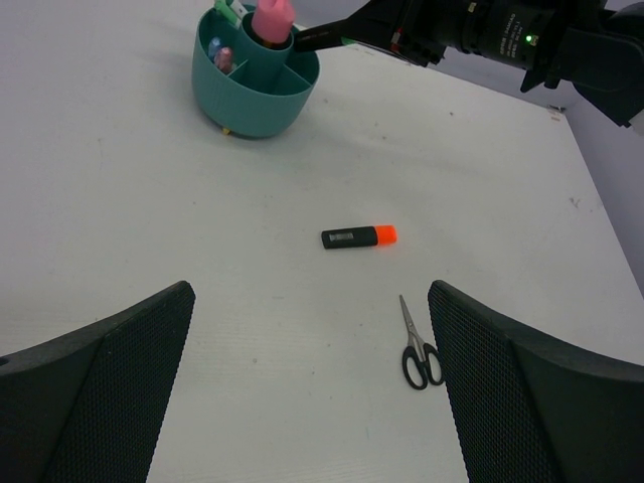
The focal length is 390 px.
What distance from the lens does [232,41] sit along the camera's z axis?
1.472 feet

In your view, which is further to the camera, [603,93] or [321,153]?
[321,153]

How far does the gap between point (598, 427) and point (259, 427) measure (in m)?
0.367

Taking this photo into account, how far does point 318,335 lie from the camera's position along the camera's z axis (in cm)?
44.4

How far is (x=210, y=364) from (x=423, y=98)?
58.4cm

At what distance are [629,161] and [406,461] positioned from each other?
0.792m

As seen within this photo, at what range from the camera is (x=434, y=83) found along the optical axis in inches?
29.50

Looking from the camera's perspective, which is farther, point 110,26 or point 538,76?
point 110,26

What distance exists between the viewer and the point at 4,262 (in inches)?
13.81

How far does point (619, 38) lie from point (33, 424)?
35.0cm

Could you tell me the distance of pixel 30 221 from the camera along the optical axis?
0.373m

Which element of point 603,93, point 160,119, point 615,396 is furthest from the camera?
point 160,119

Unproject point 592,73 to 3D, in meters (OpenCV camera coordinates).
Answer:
(0.184, -0.119, 0.271)

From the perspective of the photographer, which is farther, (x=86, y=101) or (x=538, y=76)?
(x=86, y=101)

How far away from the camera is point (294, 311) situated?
44.4cm

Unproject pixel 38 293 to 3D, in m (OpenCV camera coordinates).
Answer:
(-0.263, 0.044, 0.352)

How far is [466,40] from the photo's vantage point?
332mm

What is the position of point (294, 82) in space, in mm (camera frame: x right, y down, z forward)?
(-41, -197, 473)

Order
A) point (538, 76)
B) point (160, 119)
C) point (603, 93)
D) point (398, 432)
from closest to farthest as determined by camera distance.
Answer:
point (603, 93), point (538, 76), point (398, 432), point (160, 119)

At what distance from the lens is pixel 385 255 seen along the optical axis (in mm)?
530

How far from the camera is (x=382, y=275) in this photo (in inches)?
20.24

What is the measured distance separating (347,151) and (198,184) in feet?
0.748

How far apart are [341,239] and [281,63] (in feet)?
0.728
